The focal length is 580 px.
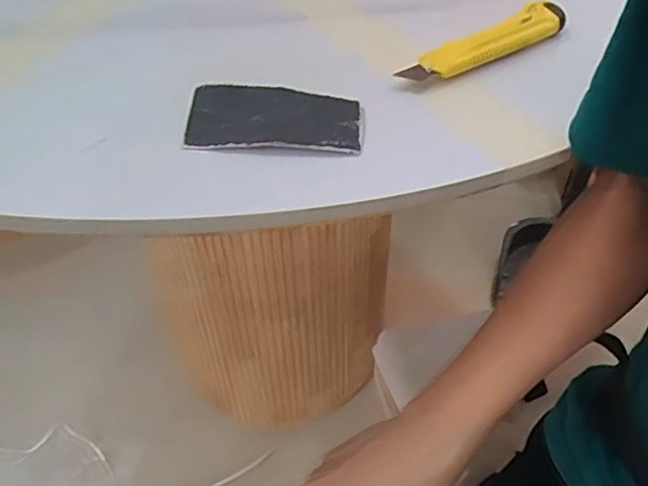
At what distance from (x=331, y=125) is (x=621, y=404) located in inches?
10.15

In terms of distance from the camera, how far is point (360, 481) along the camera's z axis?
332mm

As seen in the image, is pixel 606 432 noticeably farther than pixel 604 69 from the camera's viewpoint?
Yes

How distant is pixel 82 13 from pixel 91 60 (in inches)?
1.61

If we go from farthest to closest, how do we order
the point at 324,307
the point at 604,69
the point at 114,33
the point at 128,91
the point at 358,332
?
the point at 358,332 > the point at 324,307 > the point at 128,91 > the point at 114,33 > the point at 604,69

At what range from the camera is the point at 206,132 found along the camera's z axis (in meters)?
0.340

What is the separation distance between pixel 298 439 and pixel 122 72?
2.365 feet

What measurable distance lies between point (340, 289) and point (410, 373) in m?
0.323

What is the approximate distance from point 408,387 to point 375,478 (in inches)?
8.10

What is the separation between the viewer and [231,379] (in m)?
0.925

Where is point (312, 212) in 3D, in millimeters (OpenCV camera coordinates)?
(-5, -15, 301)

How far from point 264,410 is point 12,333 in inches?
24.19

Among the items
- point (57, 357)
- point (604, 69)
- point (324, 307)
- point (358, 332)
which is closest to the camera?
point (604, 69)

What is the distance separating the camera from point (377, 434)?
1.159 ft

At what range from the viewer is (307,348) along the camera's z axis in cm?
89.6

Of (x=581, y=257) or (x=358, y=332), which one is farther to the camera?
(x=358, y=332)

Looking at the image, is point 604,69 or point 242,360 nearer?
point 604,69

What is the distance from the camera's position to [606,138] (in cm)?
30.5

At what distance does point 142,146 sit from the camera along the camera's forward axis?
1.840ft

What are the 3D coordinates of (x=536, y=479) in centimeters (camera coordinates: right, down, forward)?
(14.8, 16.5, 39.7)

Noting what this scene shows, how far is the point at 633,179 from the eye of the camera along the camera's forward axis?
13.33 inches

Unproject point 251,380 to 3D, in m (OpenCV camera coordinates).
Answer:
(-0.111, 0.213, 0.910)

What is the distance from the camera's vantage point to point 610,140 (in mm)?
304
